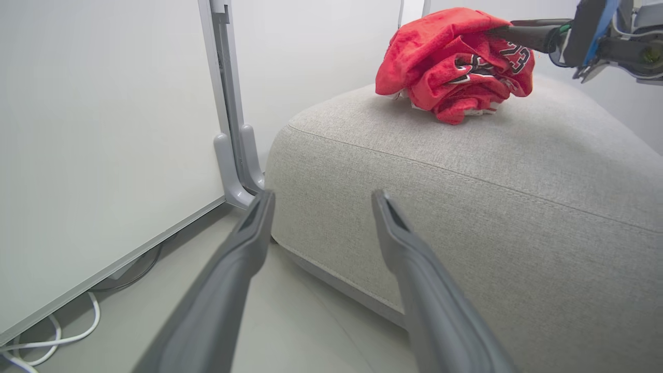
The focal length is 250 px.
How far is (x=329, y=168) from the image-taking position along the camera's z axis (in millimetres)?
344

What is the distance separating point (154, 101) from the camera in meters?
0.451

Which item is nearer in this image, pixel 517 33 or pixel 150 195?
pixel 517 33

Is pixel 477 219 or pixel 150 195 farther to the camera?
pixel 150 195

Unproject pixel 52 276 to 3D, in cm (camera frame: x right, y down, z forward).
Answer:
(-45.0, 15.8, 38.2)

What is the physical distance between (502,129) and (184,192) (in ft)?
1.964

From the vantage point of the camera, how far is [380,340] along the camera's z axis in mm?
441

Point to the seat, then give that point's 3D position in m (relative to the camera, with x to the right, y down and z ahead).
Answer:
[466, 182], at (0.142, 0.004, 0.266)

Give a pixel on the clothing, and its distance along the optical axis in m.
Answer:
(456,67), 0.292 m

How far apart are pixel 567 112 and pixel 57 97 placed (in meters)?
0.736

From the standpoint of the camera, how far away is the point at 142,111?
0.438m

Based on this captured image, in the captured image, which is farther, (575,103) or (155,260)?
(155,260)

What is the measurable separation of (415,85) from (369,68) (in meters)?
0.963

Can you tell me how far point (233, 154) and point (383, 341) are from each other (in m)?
0.537

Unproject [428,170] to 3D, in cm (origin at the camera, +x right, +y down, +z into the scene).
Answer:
(10.9, -0.9, 28.5)

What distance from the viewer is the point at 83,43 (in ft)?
1.115

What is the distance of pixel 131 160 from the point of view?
0.445 metres

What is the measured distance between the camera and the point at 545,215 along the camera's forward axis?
23.3cm

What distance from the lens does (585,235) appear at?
218 mm
